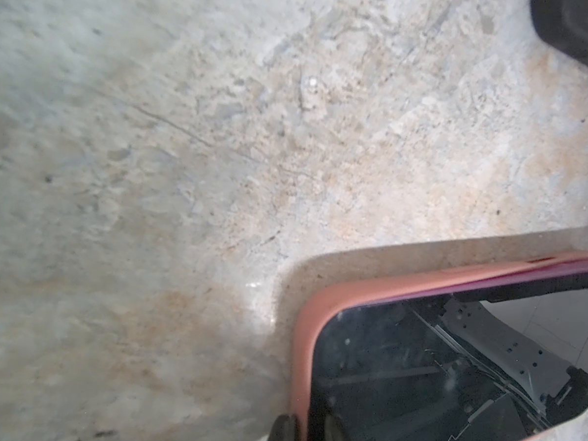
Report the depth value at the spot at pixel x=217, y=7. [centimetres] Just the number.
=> 7.4
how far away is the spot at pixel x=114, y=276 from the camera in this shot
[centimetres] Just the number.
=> 7.4
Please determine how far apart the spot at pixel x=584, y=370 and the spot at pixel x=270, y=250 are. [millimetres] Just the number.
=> 151
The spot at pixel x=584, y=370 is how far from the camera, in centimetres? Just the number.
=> 13.6
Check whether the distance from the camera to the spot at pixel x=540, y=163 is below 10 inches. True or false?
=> true
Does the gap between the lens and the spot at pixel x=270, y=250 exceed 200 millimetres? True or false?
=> false
